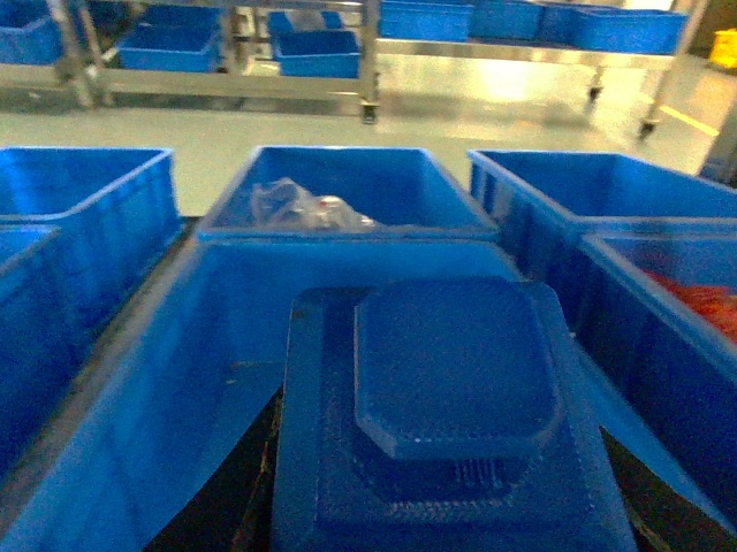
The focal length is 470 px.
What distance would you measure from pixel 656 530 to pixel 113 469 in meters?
0.285

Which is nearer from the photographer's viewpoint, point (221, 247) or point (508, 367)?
point (508, 367)

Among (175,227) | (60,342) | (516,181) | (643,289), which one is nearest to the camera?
(643,289)

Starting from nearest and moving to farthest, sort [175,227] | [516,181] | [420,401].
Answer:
[420,401] → [516,181] → [175,227]

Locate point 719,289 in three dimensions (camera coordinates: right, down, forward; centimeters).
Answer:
(40.2, 0.1, 54.4)

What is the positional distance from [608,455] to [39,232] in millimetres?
600

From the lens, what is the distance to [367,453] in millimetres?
63

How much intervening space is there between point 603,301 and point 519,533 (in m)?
0.514

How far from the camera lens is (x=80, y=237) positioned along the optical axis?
0.570 m

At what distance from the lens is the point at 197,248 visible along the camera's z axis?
0.473 metres

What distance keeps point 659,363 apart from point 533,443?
0.438m

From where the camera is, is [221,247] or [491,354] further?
[221,247]

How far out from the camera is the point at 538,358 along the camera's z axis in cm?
6.8

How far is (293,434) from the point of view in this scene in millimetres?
65

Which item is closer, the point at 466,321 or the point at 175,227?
the point at 466,321

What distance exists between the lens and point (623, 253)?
21.78 inches

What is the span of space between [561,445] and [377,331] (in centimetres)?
3.0

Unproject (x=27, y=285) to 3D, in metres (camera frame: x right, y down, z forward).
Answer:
(-0.346, -0.002, 0.455)

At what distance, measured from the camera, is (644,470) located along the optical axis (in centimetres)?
6.8

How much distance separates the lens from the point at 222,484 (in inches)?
2.48

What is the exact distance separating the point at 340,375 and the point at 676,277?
633mm

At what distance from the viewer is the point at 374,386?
0.209ft

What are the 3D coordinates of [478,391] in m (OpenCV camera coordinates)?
(0.014, 0.014, 0.064)
